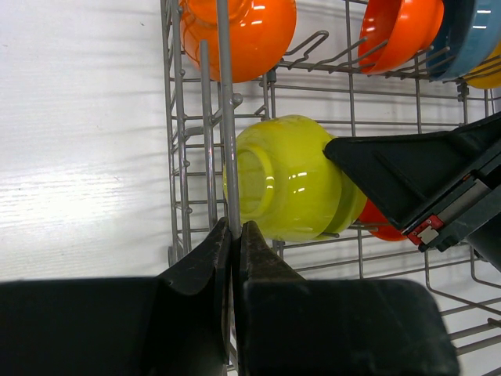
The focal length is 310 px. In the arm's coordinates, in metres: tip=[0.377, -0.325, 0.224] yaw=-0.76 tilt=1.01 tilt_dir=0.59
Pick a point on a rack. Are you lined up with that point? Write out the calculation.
Rack: at (211, 149)
Spot straight below the gripper: (187, 221)
Error right in the image ≈ -0.013 m (measured parallel to the ground, though from here the point appears right of the landing spot)
Error up in the image ≈ 0.039 m
Image right, in the arm's axes = (cos(yaw), sin(yaw)) = (cos(-0.76), sin(-0.76)) = (0.725, -0.689)
Image up, in the arm's axes = (-sin(yaw), cos(yaw)) = (0.689, 0.725)
Move = error right × image right + error up × image up = -0.013 × (0.725, -0.689) + 0.039 × (0.689, 0.725) = (0.017, 0.037) m
New position = tip + move = (0.377, -0.325) + (0.017, 0.037) = (0.394, -0.288) m
Length of the move = √(0.017² + 0.037²) = 0.041 m
Lined up (within 0.02 m)? 0.041 ≥ 0.02, so no
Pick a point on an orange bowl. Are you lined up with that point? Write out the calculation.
Orange bowl: at (409, 23)
Spot straight below the gripper: (187, 221)
Error right in the image ≈ 0.182 m
Error up in the image ≈ 0.181 m
Image right, in the arm's axes = (cos(yaw), sin(yaw)) = (cos(-0.76), sin(-0.76)) = (0.725, -0.689)
Image up, in the arm's axes = (-sin(yaw), cos(yaw)) = (0.689, 0.725)
Move = error right × image right + error up × image up = 0.182 × (0.725, -0.689) + 0.181 × (0.689, 0.725) = (0.257, 0.006) m
New position = tip + move = (0.377, -0.325) + (0.257, 0.006) = (0.634, -0.319) m
Length of the move = √(0.257² + 0.006²) = 0.257 m
Lined up (within 0.02 m)? 0.257 ≥ 0.02, so no
